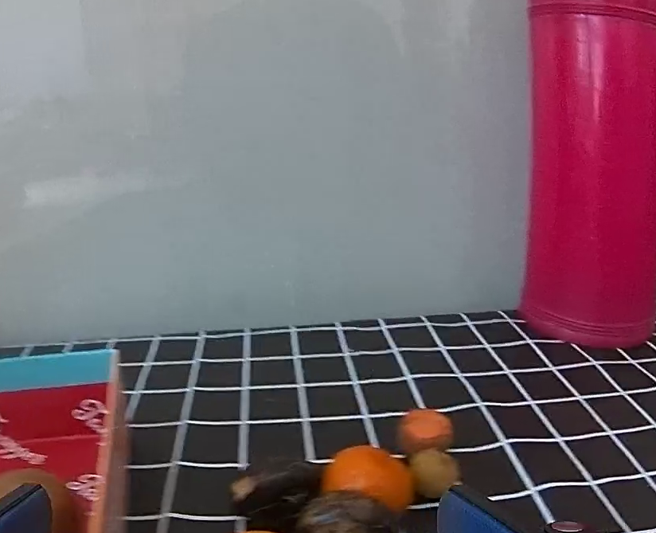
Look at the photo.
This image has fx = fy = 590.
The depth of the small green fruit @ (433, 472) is 28 cm.
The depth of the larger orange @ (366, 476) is 25 cm.
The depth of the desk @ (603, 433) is 34 cm.
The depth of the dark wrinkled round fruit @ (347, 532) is 22 cm.
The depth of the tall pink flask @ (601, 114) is 43 cm.
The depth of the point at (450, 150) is 53 cm.
